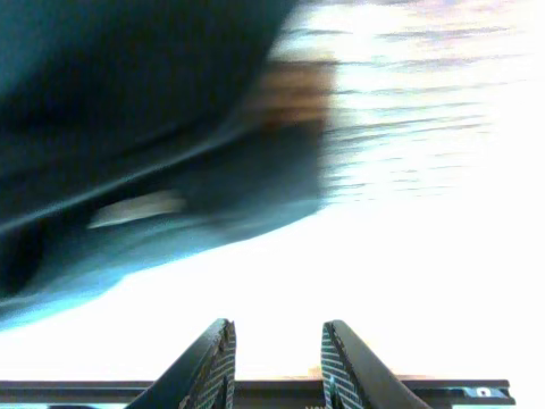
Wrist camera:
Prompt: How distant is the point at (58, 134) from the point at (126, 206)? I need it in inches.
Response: 1.2 inches

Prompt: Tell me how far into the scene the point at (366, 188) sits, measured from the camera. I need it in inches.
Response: 4.3 inches

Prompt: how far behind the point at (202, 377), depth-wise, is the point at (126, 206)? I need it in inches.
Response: 1.7 inches

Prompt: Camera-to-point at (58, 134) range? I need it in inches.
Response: 3.6 inches

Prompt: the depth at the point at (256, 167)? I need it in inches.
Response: 4.0 inches

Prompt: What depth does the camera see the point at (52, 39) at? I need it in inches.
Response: 2.9 inches

